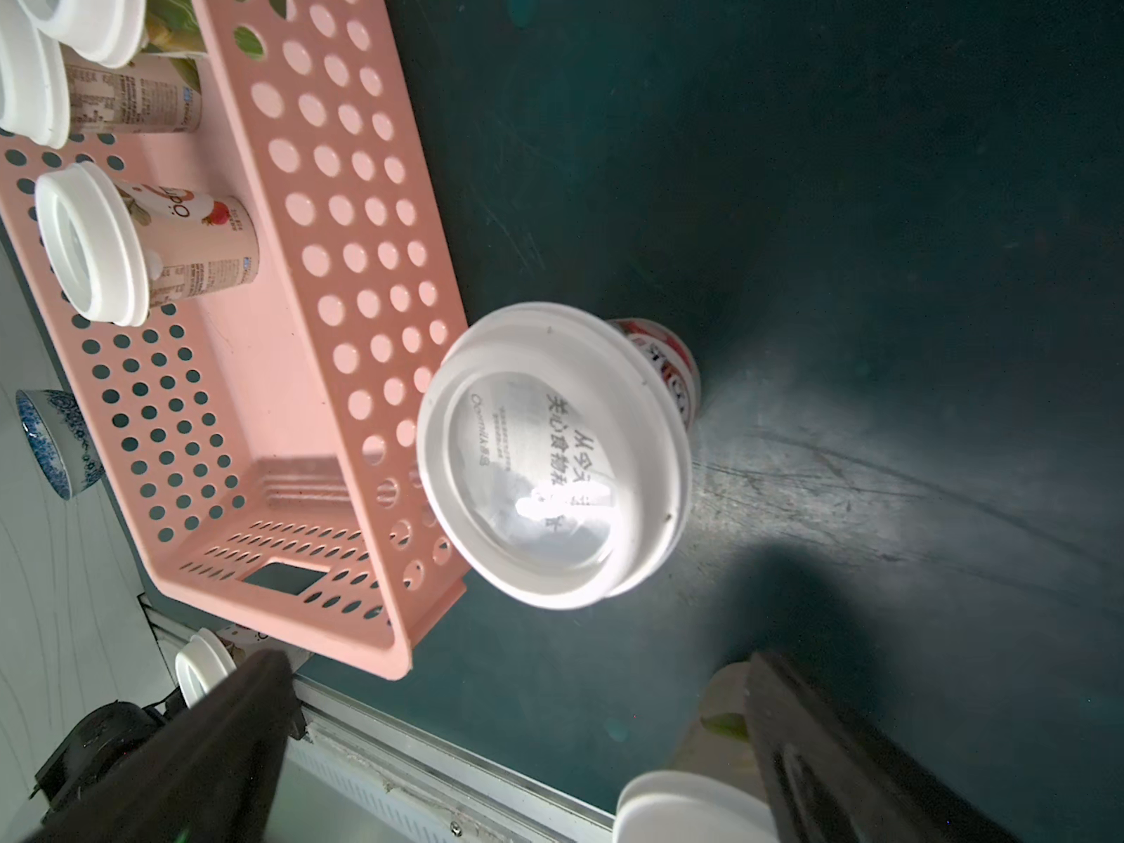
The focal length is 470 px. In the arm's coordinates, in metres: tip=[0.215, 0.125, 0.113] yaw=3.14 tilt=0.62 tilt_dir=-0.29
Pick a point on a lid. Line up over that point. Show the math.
Lid: at (15, 62)
Where the gripper would land: (565, 614)
Gap right in the image ~ -0.273 m
Gap up in the image ~ 0.151 m
Image right, in the arm's axes = (cos(yaw), sin(yaw)) = (cos(3.14), sin(3.14)) = (-1.000, 0.002)
Image up, in the arm's axes = (-sin(yaw), cos(yaw)) = (-0.002, -1.000)
Move = gap right * image right + gap up * image up = -0.273 * (-1.000, 0.002) + 0.151 * (-0.002, -1.000) = (0.273, -0.152) m
New position = tip + move = (0.215, 0.125) + (0.273, -0.152) = (0.488, -0.027) m
Distance to move = sqrt(0.273**2 + (-0.152)**2) = 0.312 m
Lined up already (within 0.02 m)? 0.312 >= 0.02, so no
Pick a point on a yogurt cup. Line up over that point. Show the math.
Yogurt cup: at (146, 247)
Where the gripper would land: (565, 614)
Gap right in the image ~ -0.240 m
Gap up in the image ~ 0.079 m
Image right, in the arm's axes = (cos(yaw), sin(yaw)) = (cos(3.14), sin(3.14)) = (-1.000, 0.002)
Image up, in the arm's axes = (-sin(yaw), cos(yaw)) = (-0.002, -1.000)
Move = gap right * image right + gap up * image up = -0.240 * (-1.000, 0.002) + 0.079 * (-0.002, -1.000) = (0.240, -0.079) m
New position = tip + move = (0.215, 0.125) + (0.240, -0.079) = (0.455, 0.046) m
Distance to move = sqrt(0.240**2 + (-0.079)**2) = 0.253 m
Lined up already (within 0.02 m)? 0.253 >= 0.02, so no
